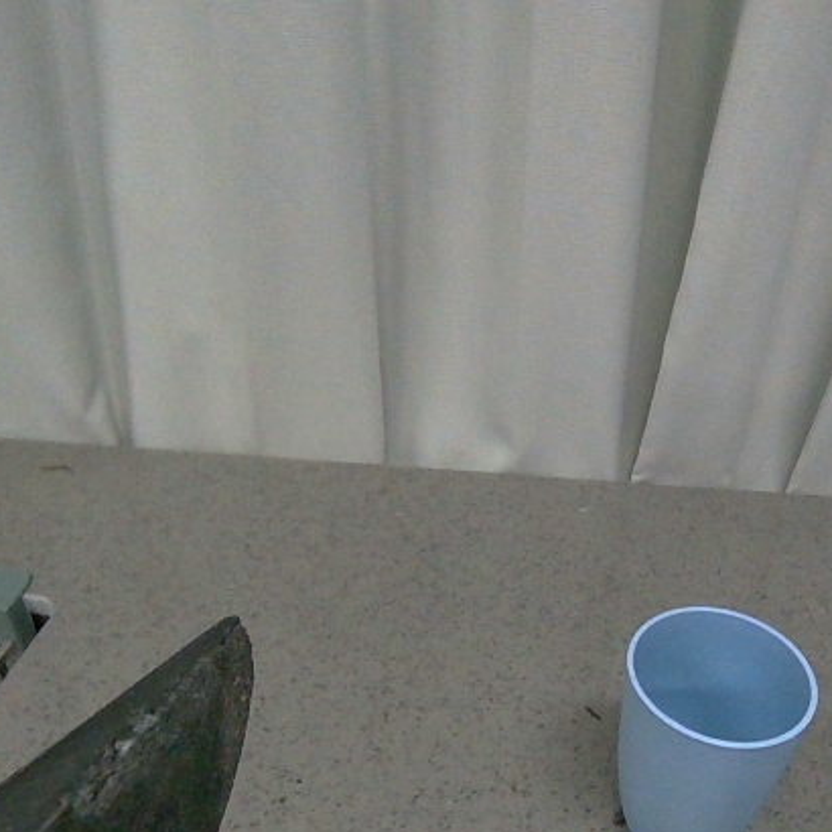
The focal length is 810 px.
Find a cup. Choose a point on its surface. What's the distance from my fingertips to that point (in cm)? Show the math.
Where the fingertips would meet: pixel (590, 645), depth: about 10.2 cm
Cup: pixel (719, 705), depth: about 39.1 cm
Ahead = object depth - fingertip depth = 39.1 - 10.2 = 28.9 cm
Right of the fingertips: about 9.2 cm
Down from the fingertips: about 8.1 cm
Total distance = sqrt(ahead^2 + right^2 + down^2) = sqrt(28.9^2 + 9.2^2 + 8.1^2) = 31.4 cm
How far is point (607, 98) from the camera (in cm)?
49.6
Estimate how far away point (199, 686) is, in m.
0.08
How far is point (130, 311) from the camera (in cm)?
58.6
